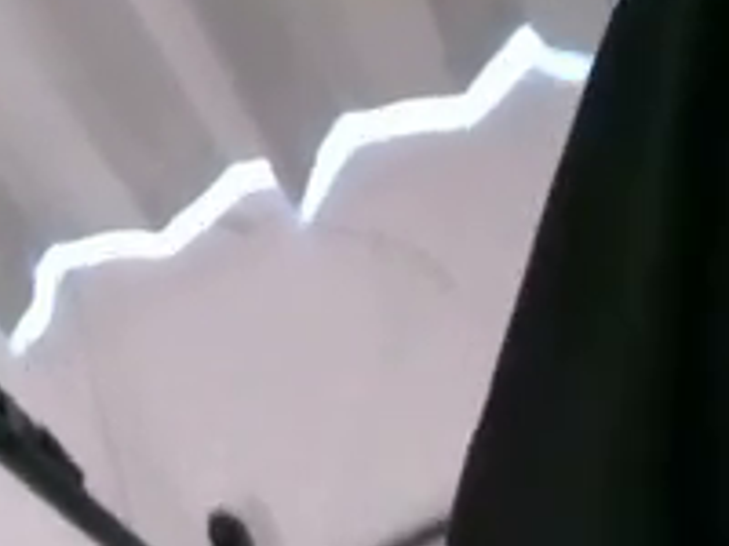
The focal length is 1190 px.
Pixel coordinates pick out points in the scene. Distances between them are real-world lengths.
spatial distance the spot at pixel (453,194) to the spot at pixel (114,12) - 0.4 m
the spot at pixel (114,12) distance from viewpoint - 1.3 m
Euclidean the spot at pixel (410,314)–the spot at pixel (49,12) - 0.5 m
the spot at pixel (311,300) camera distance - 1.4 m
